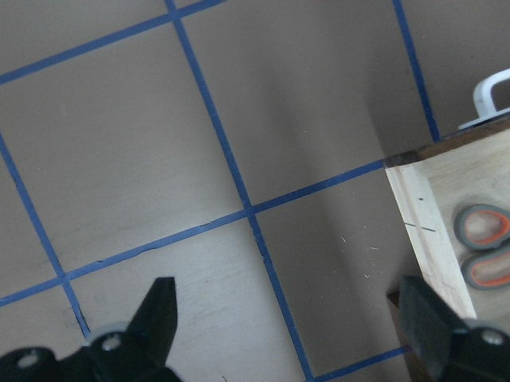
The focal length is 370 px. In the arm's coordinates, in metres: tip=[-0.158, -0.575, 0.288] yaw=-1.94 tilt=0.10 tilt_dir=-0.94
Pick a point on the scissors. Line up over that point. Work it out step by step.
Scissors: at (482, 224)
Going straight down, the gripper lands at: (263, 193)
Gap right in the picture ≈ 0.193 m
Gap up in the picture ≈ -0.016 m
Picture right, in the arm's axes = (cos(yaw), sin(yaw)) = (cos(-1.94), sin(-1.94)) = (-0.361, -0.933)
Picture up, in the arm's axes = (-sin(yaw), cos(yaw)) = (0.933, -0.361)
Move = gap right · picture right + gap up · picture up = 0.193 · (-0.361, -0.933) + (-0.016) · (0.933, -0.361) = (-0.085, -0.174) m
Goal = tip + move = (-0.158, -0.575) + (-0.085, -0.174) = (-0.243, -0.749) m
Length of the move = √((-0.085)² + (-0.174)²) = 0.194 m
Lined up before the move (within 0.02 m)? 0.194 ≥ 0.02, so no
